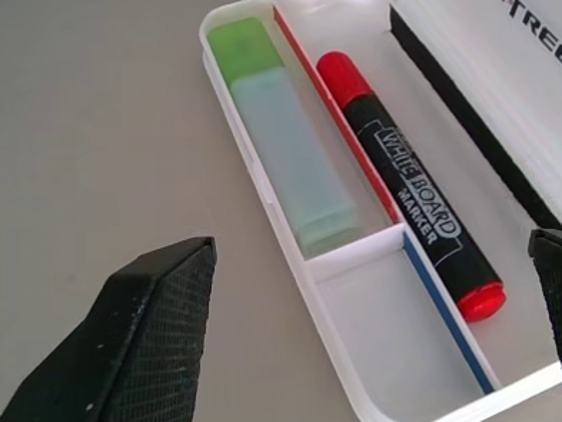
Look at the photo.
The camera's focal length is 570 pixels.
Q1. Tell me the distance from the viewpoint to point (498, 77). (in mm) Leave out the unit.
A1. 197

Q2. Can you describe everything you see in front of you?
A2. A white tray with several compartments sits on a plain grey-brown surface. One compartment holds a translucent pale item with a green end, and beside it lies a black whiteboard marker with red ends, while the compartment nearest the bottom is empty. Dark, textured gripper fingers show at the left and right edges.

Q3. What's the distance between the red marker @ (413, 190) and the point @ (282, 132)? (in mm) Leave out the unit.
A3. 57

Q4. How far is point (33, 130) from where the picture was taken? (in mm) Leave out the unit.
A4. 257

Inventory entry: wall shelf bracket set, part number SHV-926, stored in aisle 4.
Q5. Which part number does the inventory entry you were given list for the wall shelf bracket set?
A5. The part number listed is SHV-926.

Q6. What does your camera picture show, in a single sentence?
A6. It shows a white divided tray holding a whiteboard marker and a translucent item with a green end, with my dark gripper fingers at the edges of the view.

